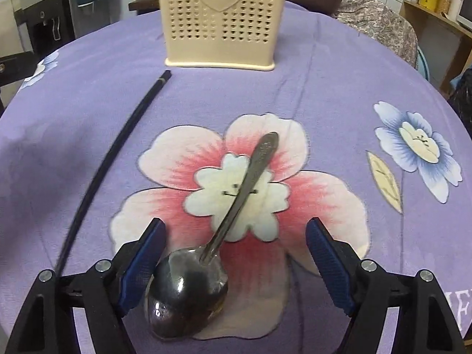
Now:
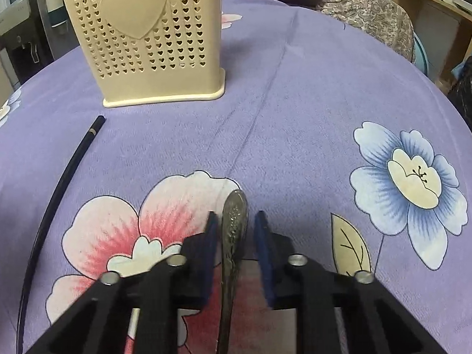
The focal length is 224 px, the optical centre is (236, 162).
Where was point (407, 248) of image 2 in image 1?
[421, 183]
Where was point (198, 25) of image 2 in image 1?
[269, 11]
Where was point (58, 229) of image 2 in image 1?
[132, 152]
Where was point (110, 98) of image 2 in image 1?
[174, 59]
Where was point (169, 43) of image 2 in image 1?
[242, 20]
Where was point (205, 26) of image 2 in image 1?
[273, 13]
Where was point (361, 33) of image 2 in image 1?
[373, 41]
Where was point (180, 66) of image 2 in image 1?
[246, 40]
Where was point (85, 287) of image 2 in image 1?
[168, 198]
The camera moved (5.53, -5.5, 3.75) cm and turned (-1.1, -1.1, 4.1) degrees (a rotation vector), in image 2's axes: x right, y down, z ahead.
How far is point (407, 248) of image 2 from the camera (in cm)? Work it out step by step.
Same point in image 1: (421, 183)
Lens distortion: too large to triangulate
Depth ≈ 11.1 cm
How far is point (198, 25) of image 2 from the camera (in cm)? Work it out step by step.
Same point in image 1: (269, 11)
Lens distortion: too large to triangulate
Depth ≈ 15.1 cm
